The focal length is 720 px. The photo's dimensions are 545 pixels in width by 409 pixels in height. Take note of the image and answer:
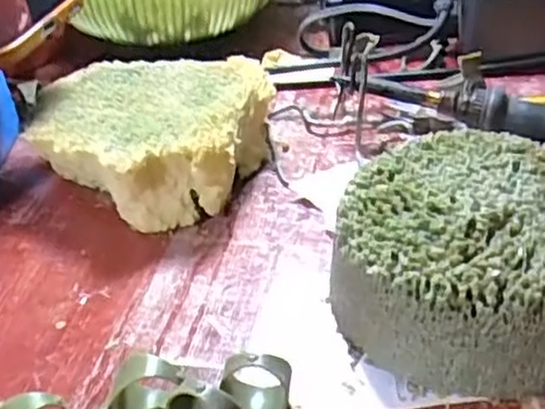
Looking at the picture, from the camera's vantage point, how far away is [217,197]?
0.335 metres

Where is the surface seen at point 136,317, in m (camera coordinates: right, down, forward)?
(-0.056, 0.046, 0.301)

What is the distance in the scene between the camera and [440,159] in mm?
284

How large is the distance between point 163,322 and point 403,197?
110 millimetres

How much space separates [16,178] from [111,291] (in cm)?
11.9

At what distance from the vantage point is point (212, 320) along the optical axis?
29.4 centimetres

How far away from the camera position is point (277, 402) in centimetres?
24.8

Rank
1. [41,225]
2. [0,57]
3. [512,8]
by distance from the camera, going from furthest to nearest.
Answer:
[512,8] → [41,225] → [0,57]

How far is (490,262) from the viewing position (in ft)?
0.772

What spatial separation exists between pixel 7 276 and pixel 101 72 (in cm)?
12.2

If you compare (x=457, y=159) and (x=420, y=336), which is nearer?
(x=420, y=336)

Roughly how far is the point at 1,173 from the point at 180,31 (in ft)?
0.456

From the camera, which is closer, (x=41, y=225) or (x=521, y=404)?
(x=521, y=404)

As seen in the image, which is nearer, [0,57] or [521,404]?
[521,404]

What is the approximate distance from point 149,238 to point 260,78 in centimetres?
9.8

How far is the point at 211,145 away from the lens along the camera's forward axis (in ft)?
1.064

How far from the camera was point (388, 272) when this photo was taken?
0.243m

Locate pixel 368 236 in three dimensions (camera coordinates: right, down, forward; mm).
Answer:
(34, 11, 256)

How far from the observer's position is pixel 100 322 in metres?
0.301

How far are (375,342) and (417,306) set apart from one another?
1.10 inches

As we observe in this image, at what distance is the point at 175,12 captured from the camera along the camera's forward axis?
44.2 cm

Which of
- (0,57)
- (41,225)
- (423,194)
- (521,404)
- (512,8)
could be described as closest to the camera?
(521,404)

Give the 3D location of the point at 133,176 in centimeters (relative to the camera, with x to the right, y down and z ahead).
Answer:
(-6.0, -1.2, 31.8)
